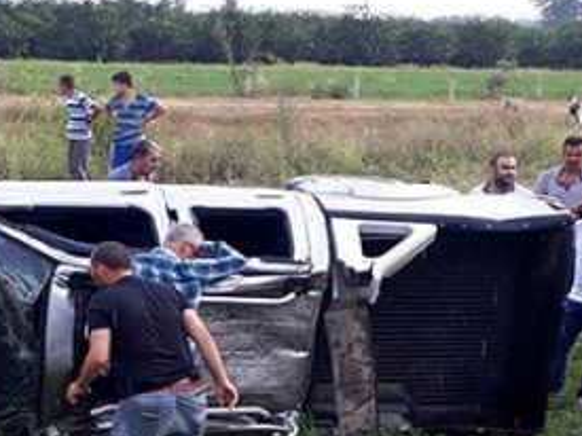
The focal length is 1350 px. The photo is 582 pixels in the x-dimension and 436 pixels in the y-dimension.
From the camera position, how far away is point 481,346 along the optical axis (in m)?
6.93

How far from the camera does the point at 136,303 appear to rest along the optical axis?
523 centimetres

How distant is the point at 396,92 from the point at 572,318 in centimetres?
2838

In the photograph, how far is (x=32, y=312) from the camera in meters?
5.74

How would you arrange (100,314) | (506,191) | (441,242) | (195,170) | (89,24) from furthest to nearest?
(89,24) → (195,170) → (506,191) → (441,242) → (100,314)

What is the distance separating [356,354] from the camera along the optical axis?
6272 mm

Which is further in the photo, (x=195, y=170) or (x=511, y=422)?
(x=195, y=170)

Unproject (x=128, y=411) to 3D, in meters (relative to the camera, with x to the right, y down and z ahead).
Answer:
(-0.64, 0.76, 5.31)

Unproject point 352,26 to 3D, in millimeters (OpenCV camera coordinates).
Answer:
(2051, -6424, 45649)

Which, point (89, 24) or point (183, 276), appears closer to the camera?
point (183, 276)

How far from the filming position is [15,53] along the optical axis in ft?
132

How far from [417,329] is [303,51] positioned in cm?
3823

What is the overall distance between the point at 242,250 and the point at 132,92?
5.33m

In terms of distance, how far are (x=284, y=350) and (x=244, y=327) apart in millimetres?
223

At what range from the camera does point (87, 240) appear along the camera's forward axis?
6913mm

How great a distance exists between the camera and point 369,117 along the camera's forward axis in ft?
84.1

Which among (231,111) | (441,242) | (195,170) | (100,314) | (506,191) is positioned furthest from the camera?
(231,111)

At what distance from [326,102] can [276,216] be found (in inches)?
973

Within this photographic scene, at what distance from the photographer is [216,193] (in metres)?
6.52

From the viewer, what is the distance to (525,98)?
117ft

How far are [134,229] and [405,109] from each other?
23097mm

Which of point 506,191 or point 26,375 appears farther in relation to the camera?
point 506,191

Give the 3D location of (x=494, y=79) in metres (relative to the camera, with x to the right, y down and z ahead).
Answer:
(5.13, -3.50, 34.54)
